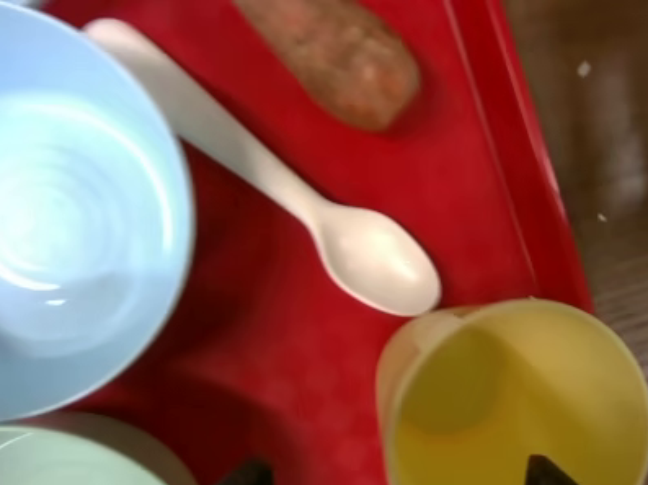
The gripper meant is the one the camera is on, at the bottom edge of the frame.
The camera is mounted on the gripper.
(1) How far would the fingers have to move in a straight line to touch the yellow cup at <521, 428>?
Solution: 115 millimeters
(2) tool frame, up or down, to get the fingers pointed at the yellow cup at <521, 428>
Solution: down
